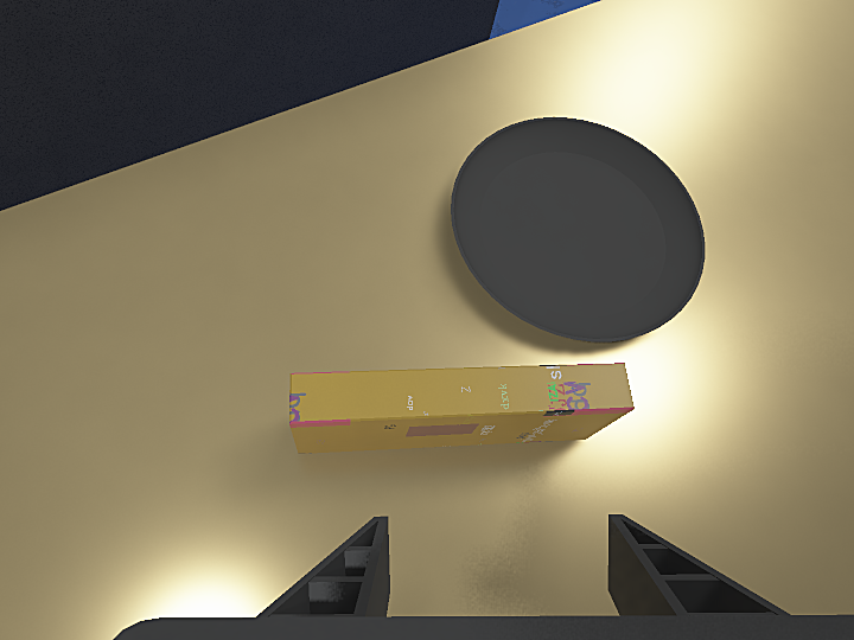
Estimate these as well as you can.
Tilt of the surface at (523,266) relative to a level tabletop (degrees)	0°
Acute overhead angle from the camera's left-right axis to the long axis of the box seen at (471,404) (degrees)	4°
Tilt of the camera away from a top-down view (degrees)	25°
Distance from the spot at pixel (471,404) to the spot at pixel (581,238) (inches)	6in
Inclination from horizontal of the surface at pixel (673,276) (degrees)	25°
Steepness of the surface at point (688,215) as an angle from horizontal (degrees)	38°
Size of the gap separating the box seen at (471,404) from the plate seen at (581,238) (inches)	1in
